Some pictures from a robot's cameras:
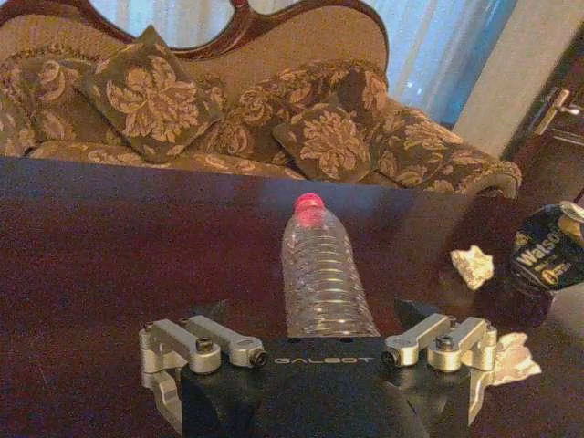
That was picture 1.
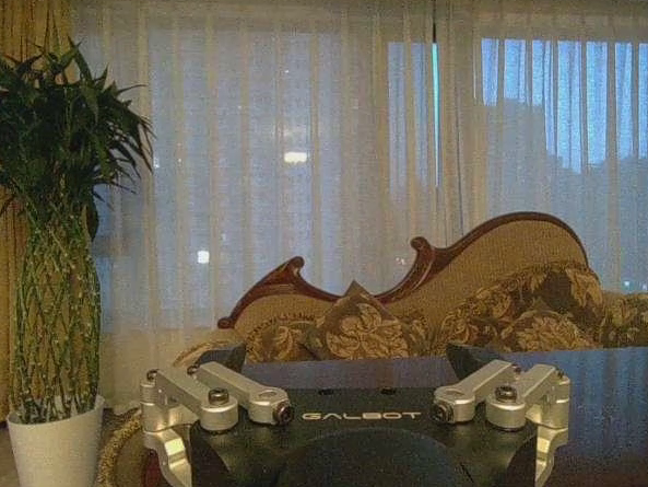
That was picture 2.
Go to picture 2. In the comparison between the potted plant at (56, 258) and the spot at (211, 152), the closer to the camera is the potted plant at (56, 258).
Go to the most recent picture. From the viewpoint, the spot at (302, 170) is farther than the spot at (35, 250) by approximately 0.902 metres.
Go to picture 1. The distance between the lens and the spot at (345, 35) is 1.626 metres.
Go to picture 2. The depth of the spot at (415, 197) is 2.598 metres.
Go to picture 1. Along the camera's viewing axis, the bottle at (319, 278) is 0.259 metres out.
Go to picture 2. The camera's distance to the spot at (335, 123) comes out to 2.538 metres.
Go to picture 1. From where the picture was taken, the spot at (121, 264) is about 0.300 metres away.
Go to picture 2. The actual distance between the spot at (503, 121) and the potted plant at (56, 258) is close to 2.485 metres.
